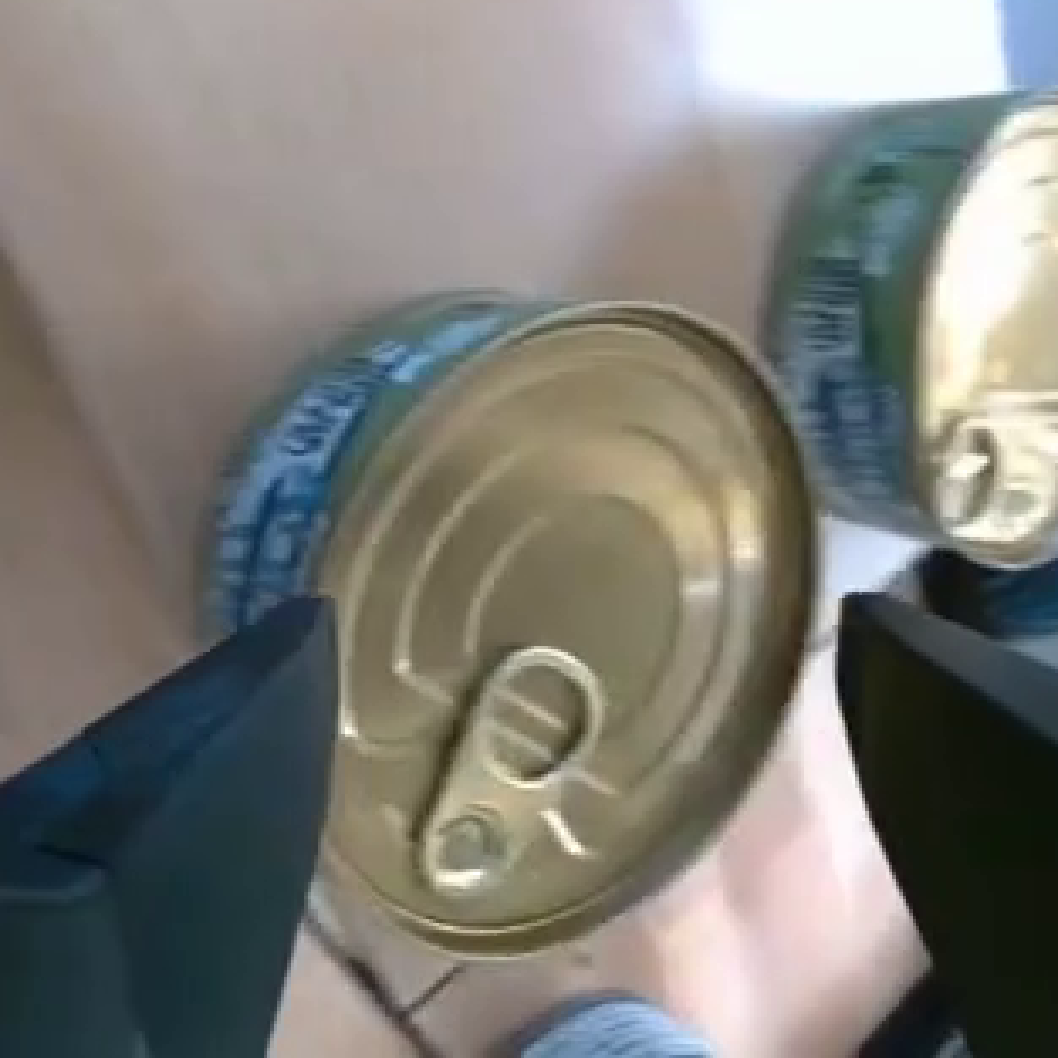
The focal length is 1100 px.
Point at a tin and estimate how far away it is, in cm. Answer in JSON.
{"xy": [971, 265], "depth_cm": 17.2}
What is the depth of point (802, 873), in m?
0.307
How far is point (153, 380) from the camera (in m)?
0.133
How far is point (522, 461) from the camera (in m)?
0.130
